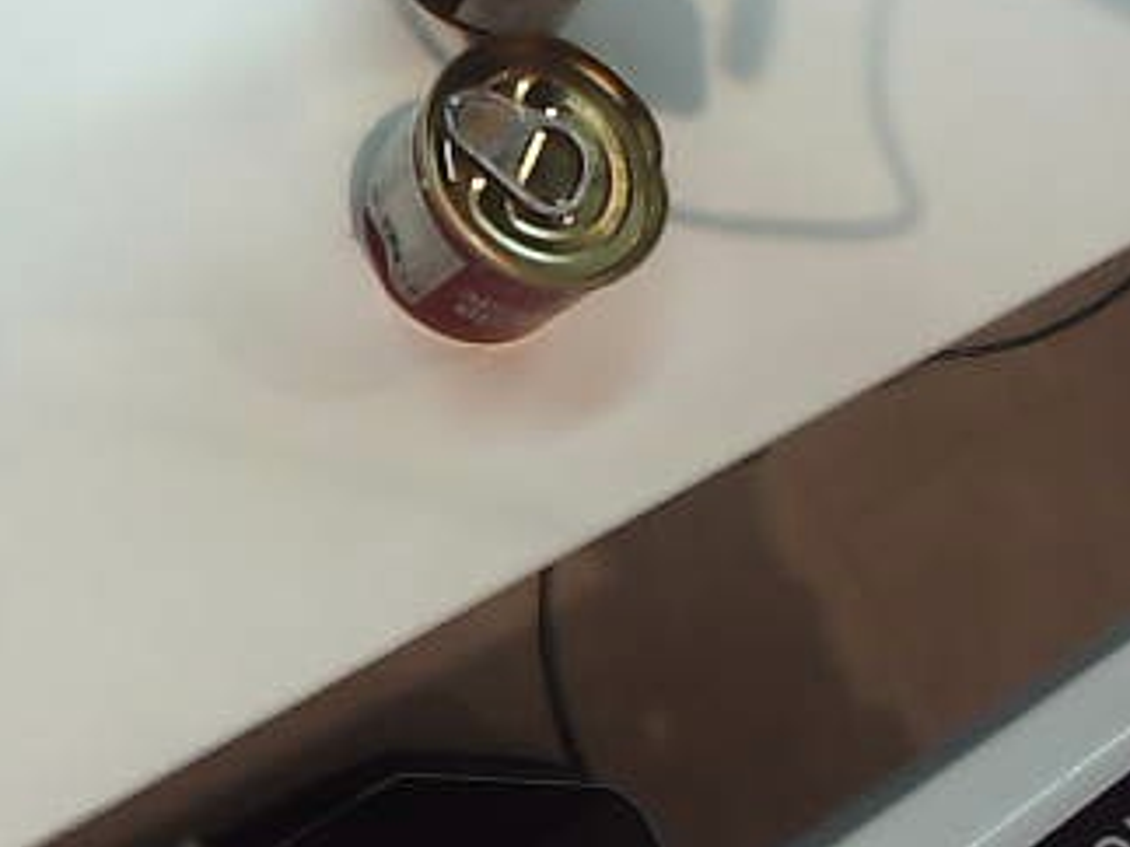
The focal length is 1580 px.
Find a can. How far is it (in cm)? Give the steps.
Location: (516, 187)
Endpoints: (403, 305), (625, 82)
Apparent span = √((625 - 403)² + (305 - 82)²) = 315 px
Actual span ≈ 6.3 cm
Distance from the camera = focal length · actual span / apparent span = 1580 · 6.3 / 315 = 31.6 cm
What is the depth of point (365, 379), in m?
0.32
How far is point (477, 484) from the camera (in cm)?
32.1
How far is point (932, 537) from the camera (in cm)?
129.5
